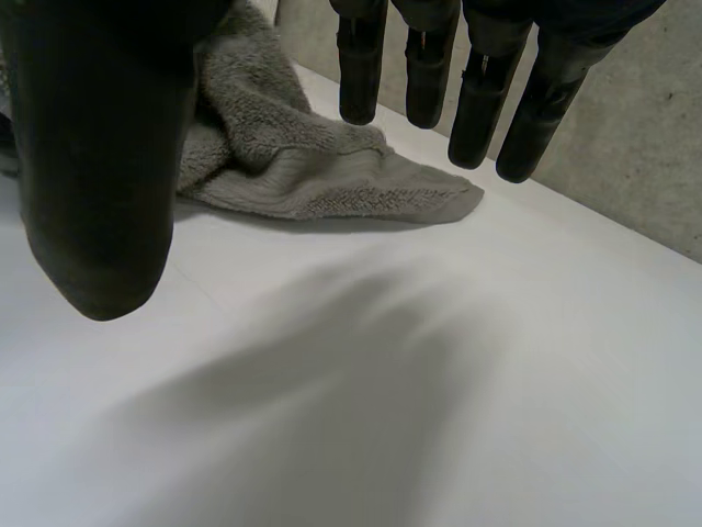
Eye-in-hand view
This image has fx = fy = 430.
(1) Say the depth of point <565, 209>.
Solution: Approximately 532 mm.
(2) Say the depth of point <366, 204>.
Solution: Approximately 381 mm.
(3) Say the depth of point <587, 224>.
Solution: Approximately 506 mm.
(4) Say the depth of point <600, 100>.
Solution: Approximately 537 mm.
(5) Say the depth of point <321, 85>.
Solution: Approximately 741 mm.
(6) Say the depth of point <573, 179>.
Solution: Approximately 577 mm.
